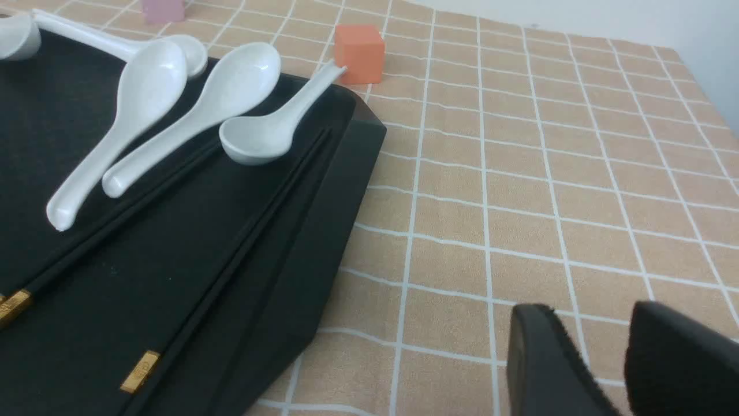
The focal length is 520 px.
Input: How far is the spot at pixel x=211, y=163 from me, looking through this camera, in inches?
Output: 13.6 inches.
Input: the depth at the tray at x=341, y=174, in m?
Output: 0.306 metres.
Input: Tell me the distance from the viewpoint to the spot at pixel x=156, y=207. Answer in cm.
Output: 31.3 centimetres.
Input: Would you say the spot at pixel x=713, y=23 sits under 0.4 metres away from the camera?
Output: No.
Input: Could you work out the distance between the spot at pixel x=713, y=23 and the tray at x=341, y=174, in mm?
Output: 462 millimetres.
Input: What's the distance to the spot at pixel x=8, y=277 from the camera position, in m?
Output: 0.271 metres.
